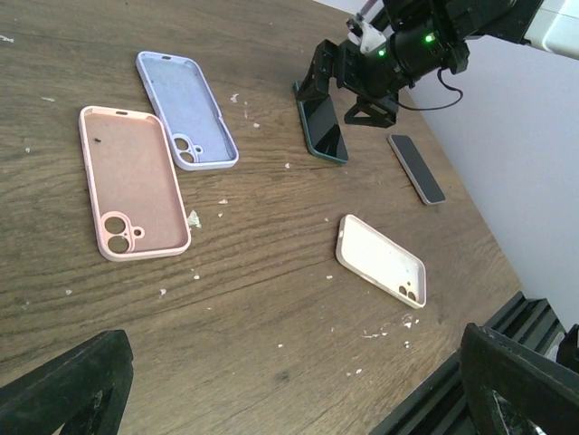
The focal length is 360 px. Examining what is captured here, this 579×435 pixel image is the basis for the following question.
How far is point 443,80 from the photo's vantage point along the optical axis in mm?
796

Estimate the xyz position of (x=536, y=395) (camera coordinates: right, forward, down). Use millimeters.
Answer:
(46, 66, 33)

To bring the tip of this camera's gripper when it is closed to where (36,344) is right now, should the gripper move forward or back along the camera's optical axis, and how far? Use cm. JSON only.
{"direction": "forward", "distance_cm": 14.0}

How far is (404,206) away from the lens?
57.5 centimetres

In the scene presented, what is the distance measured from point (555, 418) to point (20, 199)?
0.33 meters

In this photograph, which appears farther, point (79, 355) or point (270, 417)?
point (270, 417)

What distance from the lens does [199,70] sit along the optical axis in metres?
0.43

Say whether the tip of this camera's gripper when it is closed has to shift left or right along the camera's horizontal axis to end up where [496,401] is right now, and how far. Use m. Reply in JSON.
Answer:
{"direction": "right", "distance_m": 0.046}

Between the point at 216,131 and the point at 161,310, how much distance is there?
21.3 centimetres

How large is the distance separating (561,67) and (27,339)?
2.826ft

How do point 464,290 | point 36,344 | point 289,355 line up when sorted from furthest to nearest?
point 464,290 → point 289,355 → point 36,344

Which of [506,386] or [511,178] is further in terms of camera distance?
[511,178]

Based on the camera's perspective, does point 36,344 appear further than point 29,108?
No

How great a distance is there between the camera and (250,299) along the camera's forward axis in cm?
34.1

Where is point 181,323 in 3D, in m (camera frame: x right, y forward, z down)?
(-0.093, 0.295, 0.086)

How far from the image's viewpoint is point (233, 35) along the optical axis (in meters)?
0.52

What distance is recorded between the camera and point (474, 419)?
88mm

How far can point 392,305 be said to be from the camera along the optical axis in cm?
45.1

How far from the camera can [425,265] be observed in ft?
1.75

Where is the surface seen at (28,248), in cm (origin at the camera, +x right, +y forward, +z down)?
(-19.4, 25.7, 2.1)

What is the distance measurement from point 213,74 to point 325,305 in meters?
0.32

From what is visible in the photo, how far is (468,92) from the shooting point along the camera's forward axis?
0.76 metres

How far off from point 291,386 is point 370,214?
0.27 meters

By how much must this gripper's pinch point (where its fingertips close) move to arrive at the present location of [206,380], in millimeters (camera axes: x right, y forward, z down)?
(-71, 190, 94)

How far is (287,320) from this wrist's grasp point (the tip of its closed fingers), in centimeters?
26.7

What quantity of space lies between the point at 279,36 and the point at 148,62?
0.902 ft

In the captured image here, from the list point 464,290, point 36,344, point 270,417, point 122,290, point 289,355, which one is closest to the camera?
point 36,344
